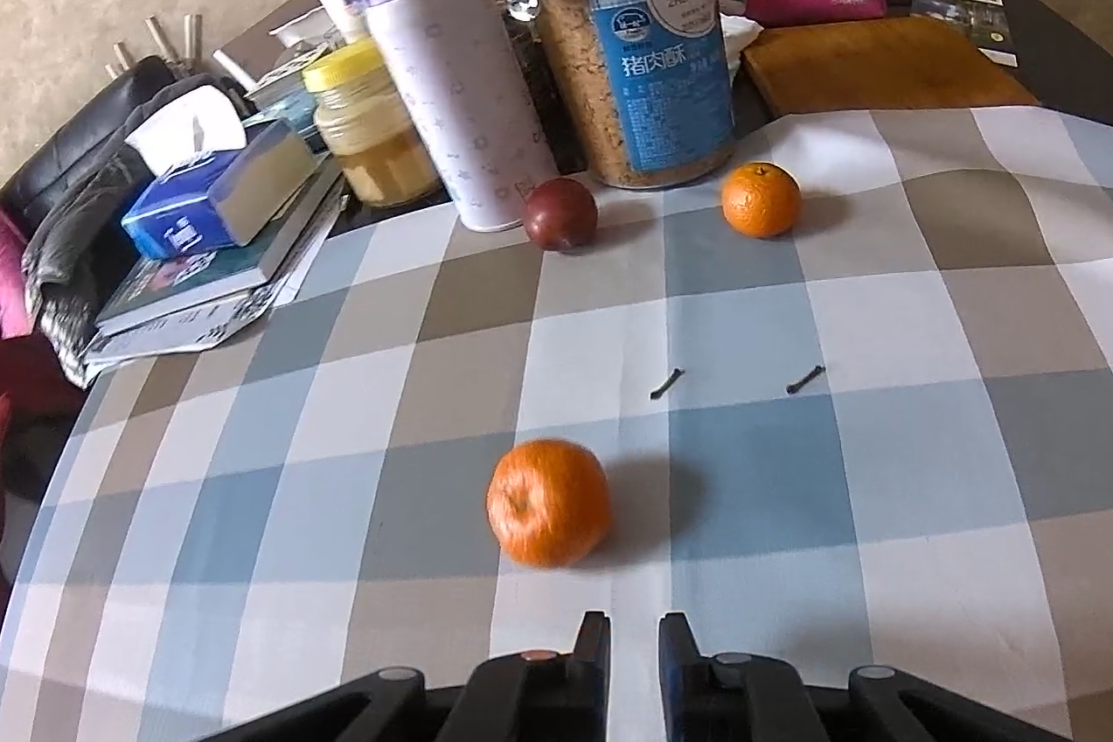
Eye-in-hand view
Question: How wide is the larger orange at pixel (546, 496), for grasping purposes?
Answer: 4.1 cm.

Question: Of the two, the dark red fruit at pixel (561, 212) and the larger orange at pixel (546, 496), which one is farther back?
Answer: The dark red fruit.

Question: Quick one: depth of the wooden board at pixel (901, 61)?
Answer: 34.4 cm.

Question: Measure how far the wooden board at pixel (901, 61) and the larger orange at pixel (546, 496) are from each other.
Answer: 37.0 cm.

